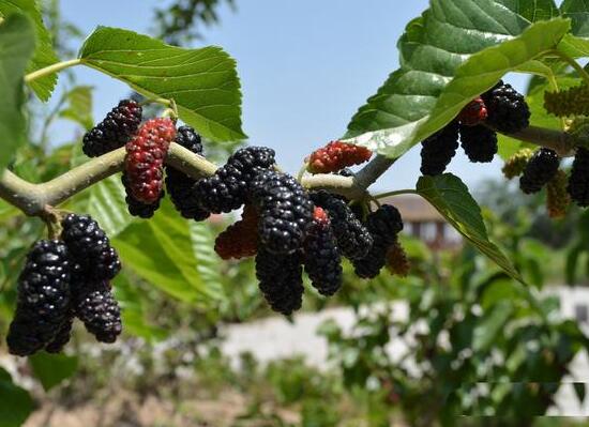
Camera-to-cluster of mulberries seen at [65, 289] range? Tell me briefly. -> Roughly 268 mm.
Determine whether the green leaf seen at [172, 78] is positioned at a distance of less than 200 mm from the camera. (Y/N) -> N
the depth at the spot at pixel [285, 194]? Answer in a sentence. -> That's 260 mm.
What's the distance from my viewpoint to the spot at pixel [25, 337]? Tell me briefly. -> Roughly 266 mm.
